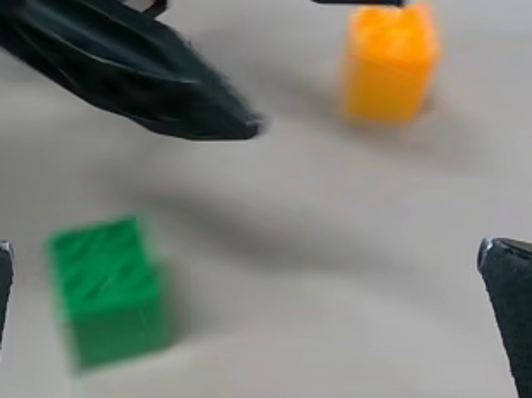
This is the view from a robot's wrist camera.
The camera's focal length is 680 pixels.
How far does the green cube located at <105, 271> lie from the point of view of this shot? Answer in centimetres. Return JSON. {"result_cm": 19.0}
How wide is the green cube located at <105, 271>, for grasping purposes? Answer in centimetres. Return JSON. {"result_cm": 2.8}
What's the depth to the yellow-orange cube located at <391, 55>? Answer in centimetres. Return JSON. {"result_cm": 25.4}
